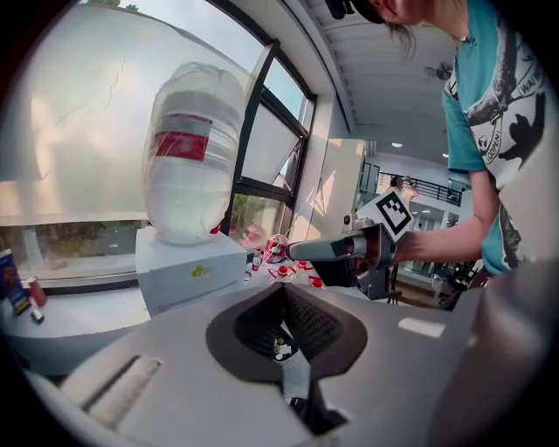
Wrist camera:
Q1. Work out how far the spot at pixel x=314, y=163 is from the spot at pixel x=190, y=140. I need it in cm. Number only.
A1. 144.8

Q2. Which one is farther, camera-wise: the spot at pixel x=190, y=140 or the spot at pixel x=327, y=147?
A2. spot at pixel x=327, y=147

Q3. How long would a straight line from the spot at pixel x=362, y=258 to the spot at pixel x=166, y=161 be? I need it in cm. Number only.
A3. 40.9

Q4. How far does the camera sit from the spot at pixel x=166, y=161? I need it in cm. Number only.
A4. 20.8

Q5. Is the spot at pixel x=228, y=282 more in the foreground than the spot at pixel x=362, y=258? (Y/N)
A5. N

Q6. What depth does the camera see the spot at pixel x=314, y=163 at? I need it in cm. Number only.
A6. 144.4

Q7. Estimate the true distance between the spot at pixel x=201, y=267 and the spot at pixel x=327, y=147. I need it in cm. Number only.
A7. 160.5

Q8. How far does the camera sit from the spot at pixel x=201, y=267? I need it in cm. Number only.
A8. 27.6

